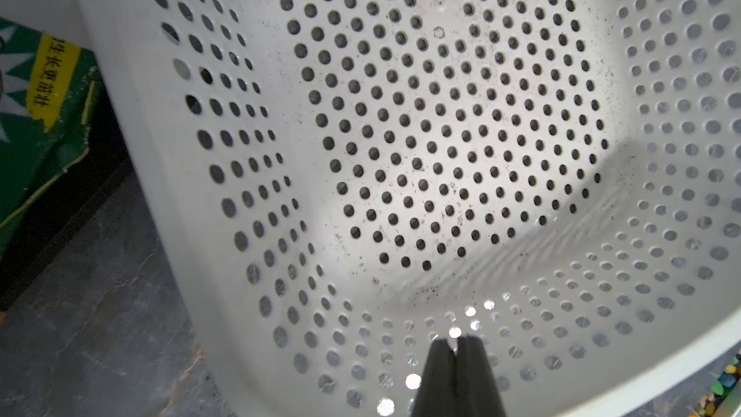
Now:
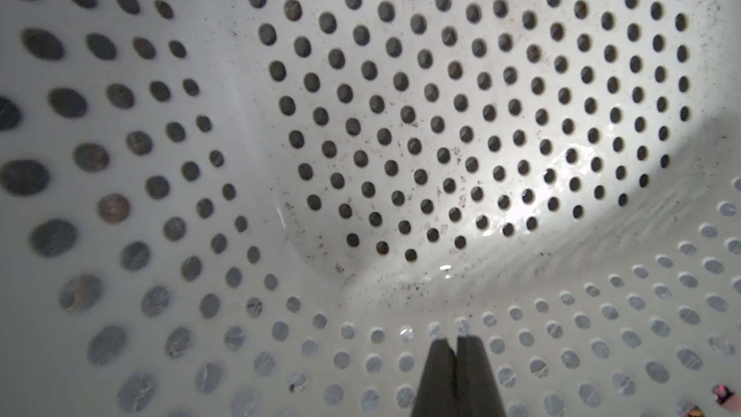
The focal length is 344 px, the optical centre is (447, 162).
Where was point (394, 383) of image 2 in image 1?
out of view
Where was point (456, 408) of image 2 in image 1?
on the gripper
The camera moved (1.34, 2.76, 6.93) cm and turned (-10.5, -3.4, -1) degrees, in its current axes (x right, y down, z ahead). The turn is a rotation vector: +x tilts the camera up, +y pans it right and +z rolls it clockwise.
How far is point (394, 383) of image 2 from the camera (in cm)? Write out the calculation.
Same point in image 1: out of view, so can't triangulate
Depth ≈ 11.9 cm
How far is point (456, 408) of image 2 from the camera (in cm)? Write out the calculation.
Same point in image 1: it moves with the camera, so can't triangulate
Depth ≈ 7.1 cm
